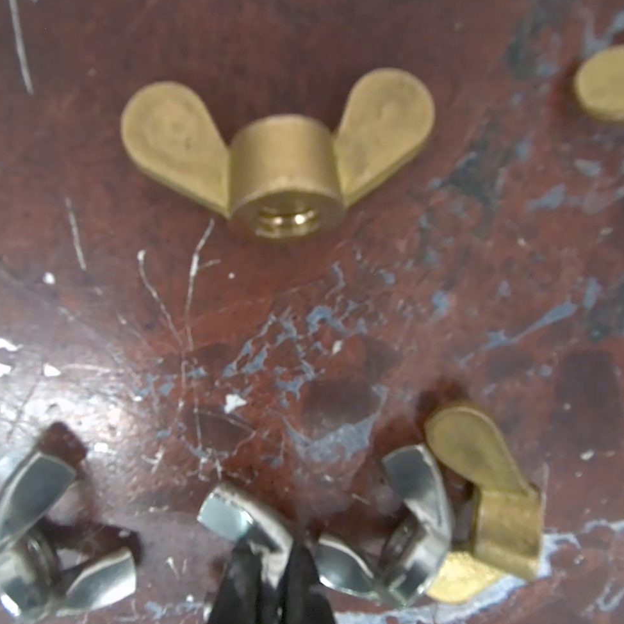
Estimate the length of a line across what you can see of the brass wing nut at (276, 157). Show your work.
Actual span ≈ 4.5 cm
Edge pixels: (136, 166), (420, 149)
Span in the image = √((420 − 136)² + (166 − 149)²) = 285 px
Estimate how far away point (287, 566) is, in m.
0.086
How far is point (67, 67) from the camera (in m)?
0.070
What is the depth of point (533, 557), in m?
0.086
